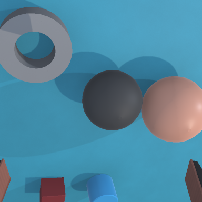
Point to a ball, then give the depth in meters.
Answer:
(175, 109), 0.226 meters

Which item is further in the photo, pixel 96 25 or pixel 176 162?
pixel 176 162

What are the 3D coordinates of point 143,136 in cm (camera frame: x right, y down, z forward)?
(5.3, 4.4, 31.8)

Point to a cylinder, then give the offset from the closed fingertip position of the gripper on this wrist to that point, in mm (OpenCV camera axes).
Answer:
[101, 189], offset (3, 73, 183)

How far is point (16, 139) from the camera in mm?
281

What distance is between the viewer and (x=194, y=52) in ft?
0.870

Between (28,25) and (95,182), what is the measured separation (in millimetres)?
214

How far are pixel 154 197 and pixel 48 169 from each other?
18.2 centimetres

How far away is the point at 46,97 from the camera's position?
260 millimetres

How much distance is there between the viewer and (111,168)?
340 mm

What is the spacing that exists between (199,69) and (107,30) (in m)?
0.116

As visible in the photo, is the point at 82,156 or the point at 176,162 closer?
the point at 82,156

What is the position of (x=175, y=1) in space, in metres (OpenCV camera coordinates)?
(0.067, -0.091, 0.231)

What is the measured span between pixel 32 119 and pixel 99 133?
77mm

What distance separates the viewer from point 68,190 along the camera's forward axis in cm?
34.5

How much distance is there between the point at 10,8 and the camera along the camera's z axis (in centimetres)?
20.8

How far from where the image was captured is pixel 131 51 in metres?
0.250

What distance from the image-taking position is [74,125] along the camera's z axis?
0.940 ft

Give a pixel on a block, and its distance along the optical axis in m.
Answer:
[52, 190], 0.310 m
